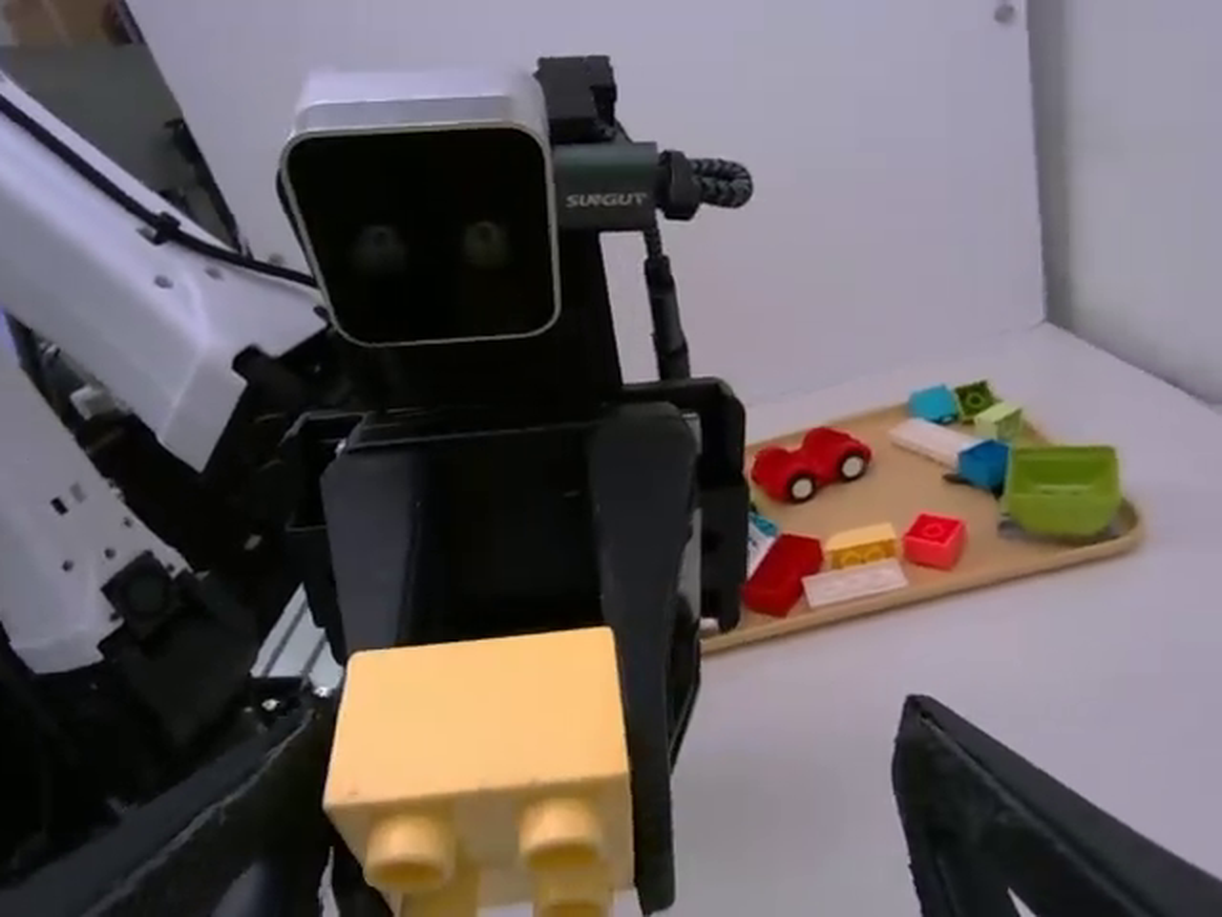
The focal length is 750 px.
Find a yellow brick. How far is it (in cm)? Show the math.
Location: (480, 717)
Edge pixels: (329, 772), (629, 772)
Span in the image = 629 - 329 = 300 px
Actual span ≈ 3.2 cm
Depth = focal length · actual span / span in the image = 750 · 3.2 / 300 = 8.0 cm
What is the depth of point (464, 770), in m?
0.079
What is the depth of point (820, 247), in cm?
77.0
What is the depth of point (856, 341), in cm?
81.3
